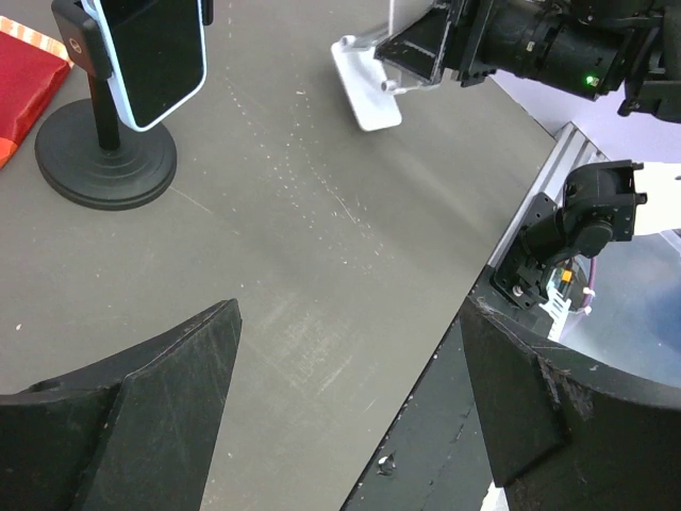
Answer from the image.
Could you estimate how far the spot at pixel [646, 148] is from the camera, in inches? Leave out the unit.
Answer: 28
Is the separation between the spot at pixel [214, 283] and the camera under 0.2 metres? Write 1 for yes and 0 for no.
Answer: 0
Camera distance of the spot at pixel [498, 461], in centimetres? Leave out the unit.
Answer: 11
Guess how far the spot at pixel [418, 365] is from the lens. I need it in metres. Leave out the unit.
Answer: 0.43
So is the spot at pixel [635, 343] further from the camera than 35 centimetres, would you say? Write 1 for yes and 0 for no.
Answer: 1
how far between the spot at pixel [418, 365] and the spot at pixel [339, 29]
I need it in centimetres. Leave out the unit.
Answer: 46
